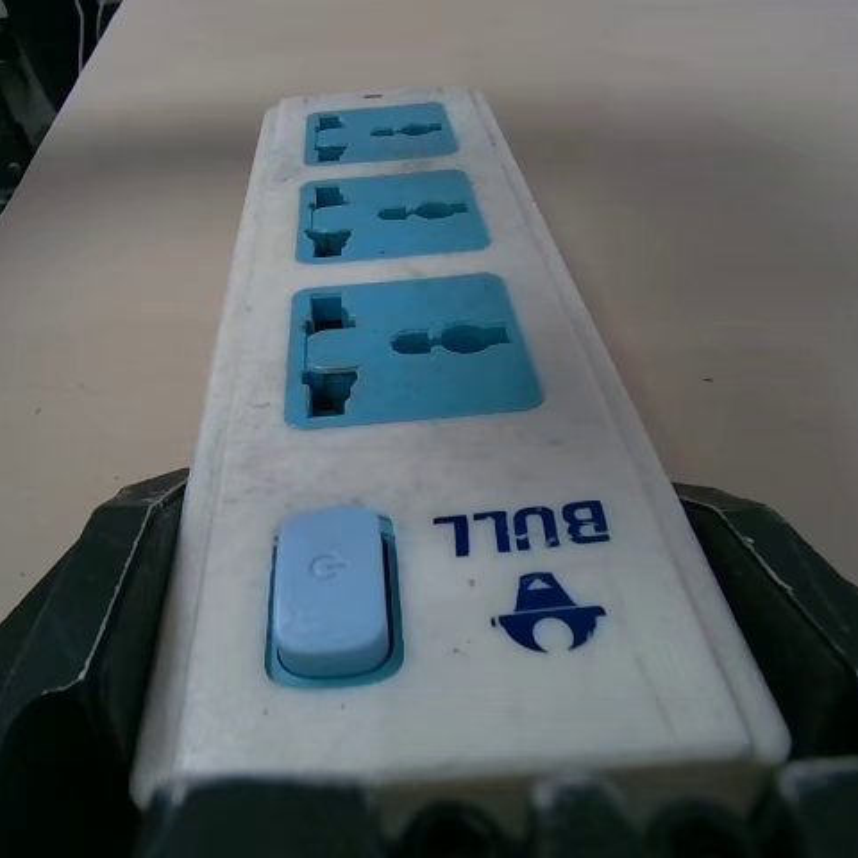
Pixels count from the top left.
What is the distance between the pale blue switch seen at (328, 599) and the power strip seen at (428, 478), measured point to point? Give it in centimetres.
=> About 1.9 centimetres apart.
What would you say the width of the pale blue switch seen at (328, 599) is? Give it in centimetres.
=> Approximately 1.0 centimetres.
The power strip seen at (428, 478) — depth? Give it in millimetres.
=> Looks like 76 millimetres.
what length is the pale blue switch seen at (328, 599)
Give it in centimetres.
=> I make the pale blue switch seen at (328, 599) about 1.6 centimetres.
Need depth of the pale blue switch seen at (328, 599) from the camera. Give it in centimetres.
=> Looks like 6.4 centimetres.
